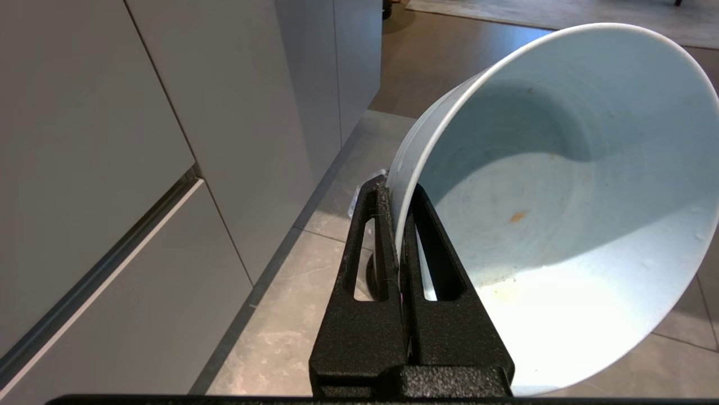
**Looking at this photo, what's the depth of point [69, 21]?**
313 mm.

**Looking at this photo, what's the depth of point [261, 334]?**
817 mm.

**Looking at this photo, what's the depth of point [391, 120]?**
1335 mm.

**Looking at this photo, what's the depth of point [301, 46]?**
691 mm.

**Looking at this photo, what's the depth of point [83, 32]?**
325 mm.

**Looking at this photo, what's the depth of point [696, 305]?**
858 mm.

